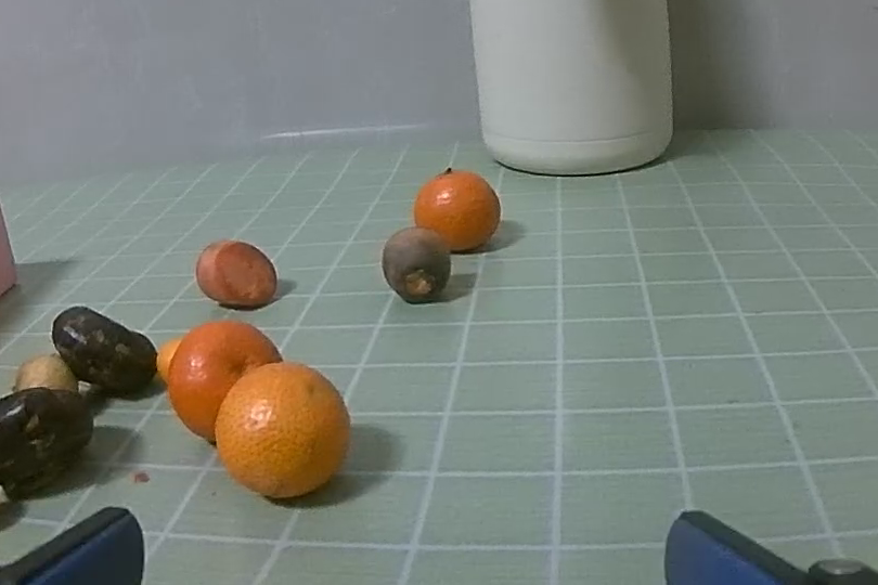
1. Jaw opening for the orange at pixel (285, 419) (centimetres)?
Around 3.8 centimetres.
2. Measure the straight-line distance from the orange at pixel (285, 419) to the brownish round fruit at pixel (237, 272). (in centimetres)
Around 15.3 centimetres.
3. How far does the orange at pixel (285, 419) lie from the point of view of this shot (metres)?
Around 0.218 metres.
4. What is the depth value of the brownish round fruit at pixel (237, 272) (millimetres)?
Around 356 millimetres.
